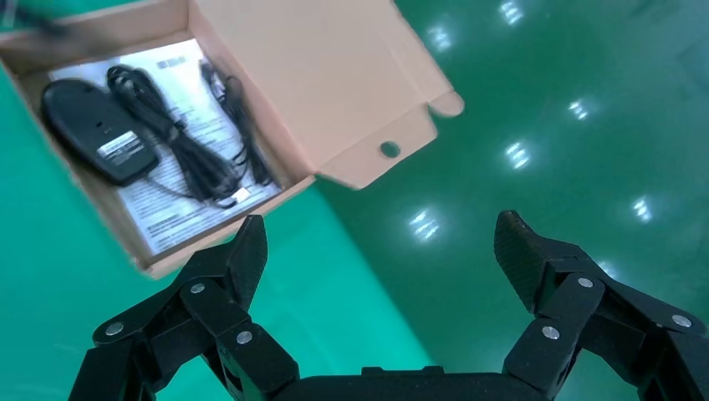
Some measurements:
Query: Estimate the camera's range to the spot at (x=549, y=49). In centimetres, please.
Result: 69.0 cm.
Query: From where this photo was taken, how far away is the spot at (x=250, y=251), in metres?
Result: 0.128 m.
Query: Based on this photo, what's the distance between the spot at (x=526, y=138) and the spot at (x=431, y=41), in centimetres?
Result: 22.7 cm.
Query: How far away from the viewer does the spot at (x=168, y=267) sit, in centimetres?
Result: 33.7 cm.
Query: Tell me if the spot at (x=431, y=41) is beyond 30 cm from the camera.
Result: Yes.
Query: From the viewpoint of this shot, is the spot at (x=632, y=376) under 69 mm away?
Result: No.
